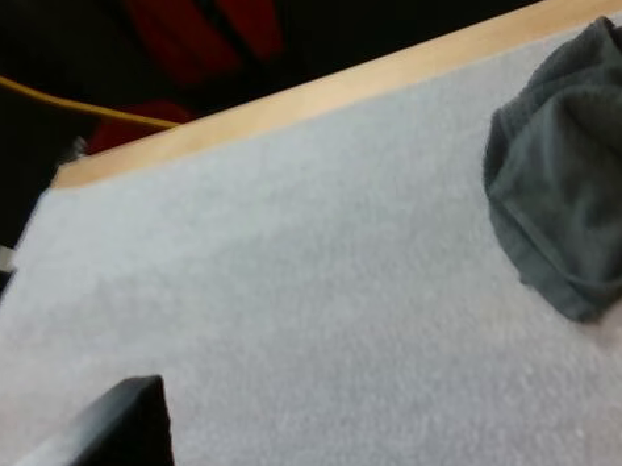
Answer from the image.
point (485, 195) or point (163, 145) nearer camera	point (485, 195)
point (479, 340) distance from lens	0.502 meters
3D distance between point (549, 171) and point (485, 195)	0.077 meters
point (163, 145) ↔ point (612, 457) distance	0.611 meters
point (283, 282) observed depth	0.642 meters
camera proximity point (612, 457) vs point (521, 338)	point (612, 457)
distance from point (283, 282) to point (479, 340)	0.192 meters
